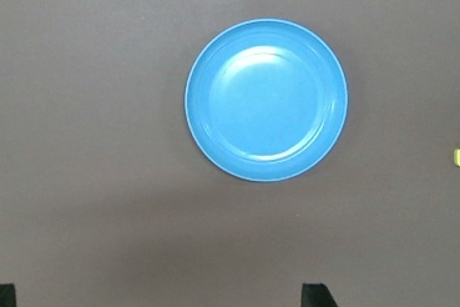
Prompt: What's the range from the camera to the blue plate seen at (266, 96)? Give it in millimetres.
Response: 603 millimetres

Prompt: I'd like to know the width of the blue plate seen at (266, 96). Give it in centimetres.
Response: 19.6 centimetres

